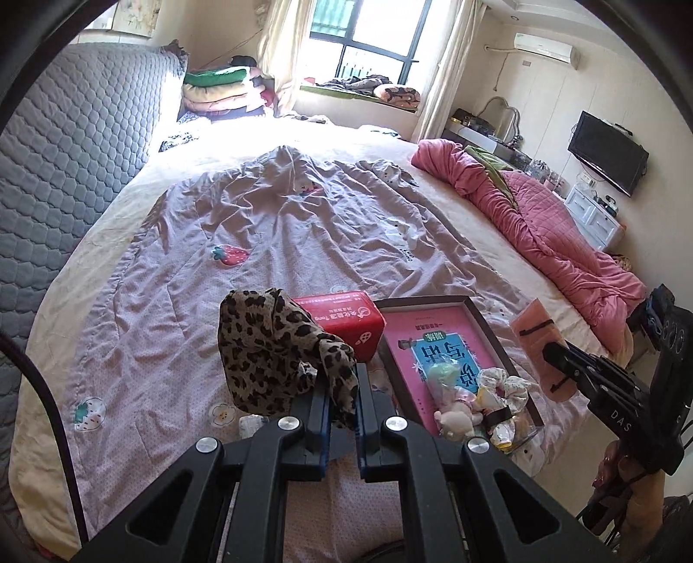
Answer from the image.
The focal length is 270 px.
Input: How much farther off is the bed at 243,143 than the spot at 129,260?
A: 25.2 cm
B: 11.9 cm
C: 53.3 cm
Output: C: 53.3 cm
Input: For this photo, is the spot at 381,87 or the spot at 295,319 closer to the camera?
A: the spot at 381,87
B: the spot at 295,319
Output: B: the spot at 295,319
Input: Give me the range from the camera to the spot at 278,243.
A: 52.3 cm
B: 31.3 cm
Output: A: 52.3 cm
